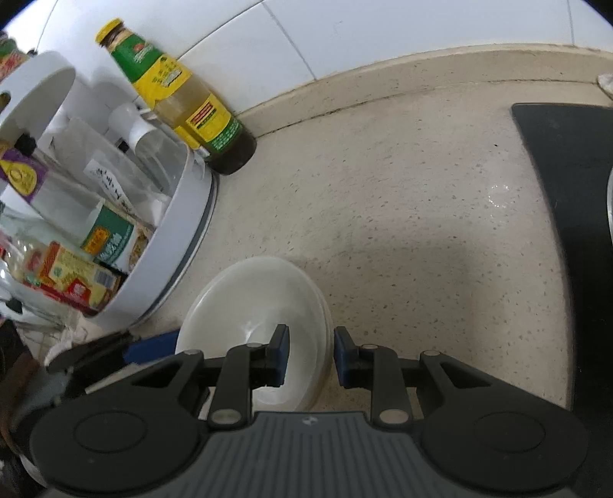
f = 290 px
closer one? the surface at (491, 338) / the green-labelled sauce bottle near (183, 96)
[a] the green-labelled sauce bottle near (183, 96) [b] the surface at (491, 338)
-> b
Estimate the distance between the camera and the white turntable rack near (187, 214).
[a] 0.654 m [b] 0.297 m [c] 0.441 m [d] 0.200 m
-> b
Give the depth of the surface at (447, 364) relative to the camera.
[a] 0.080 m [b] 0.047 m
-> a
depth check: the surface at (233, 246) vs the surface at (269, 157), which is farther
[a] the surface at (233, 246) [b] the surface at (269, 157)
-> b
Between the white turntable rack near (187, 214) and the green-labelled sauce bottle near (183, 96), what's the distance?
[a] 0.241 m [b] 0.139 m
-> b
